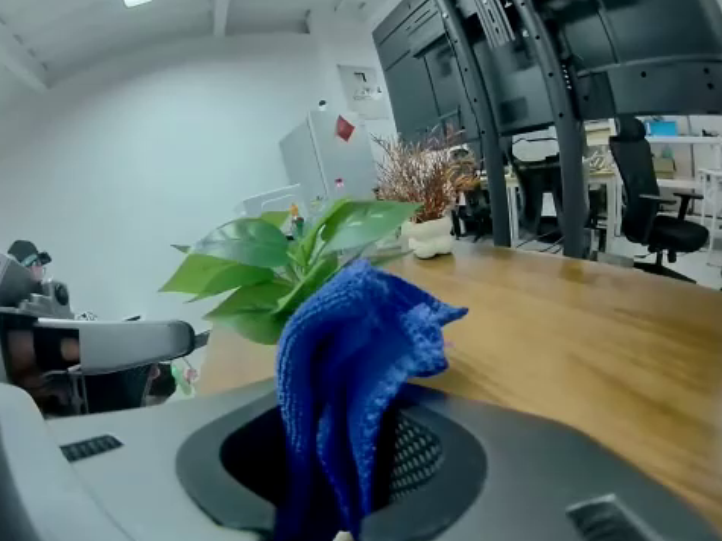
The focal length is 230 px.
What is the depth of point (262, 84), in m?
1.666
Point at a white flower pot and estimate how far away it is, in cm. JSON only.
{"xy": [429, 240], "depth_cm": 47.9}
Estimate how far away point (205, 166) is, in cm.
162.9
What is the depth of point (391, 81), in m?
0.899
